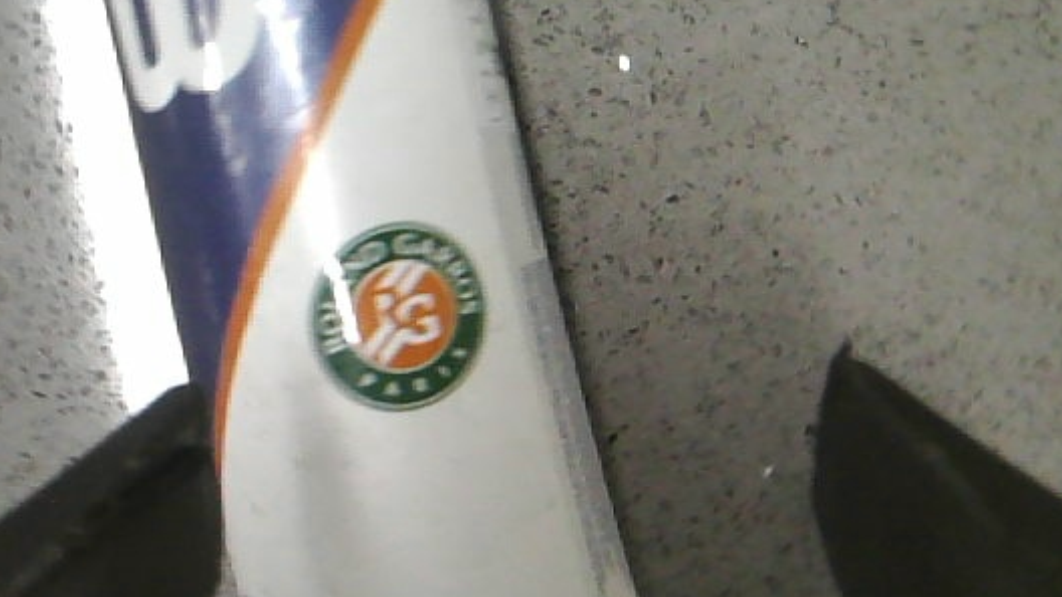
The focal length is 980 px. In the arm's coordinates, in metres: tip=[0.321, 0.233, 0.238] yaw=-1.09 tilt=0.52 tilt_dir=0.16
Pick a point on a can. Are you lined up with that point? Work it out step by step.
Can: at (417, 509)
Spot straight below the gripper: (471, 411)
Offset right in the image: about -0.008 m
Offset up in the image: about -0.014 m
Image right, in the arm's axes = (cos(yaw), sin(yaw)) = (cos(-1.09), sin(-1.09)) = (0.462, -0.887)
Image up, in the arm's axes = (-sin(yaw), cos(yaw)) = (0.887, 0.462)
Move = offset right * image right + offset up * image up = -0.008 * (0.462, -0.887) + (-0.014) * (0.887, 0.462) = (-0.016, 0.001) m
New position = tip + move = (0.321, 0.233) + (-0.016, 0.001) = (0.305, 0.234) m
Length of the move = sqrt((-0.016)^2 + 0.001^2) = 0.016 m
Lined up (within 0.02 m)? 0.016 < 0.02, so yes
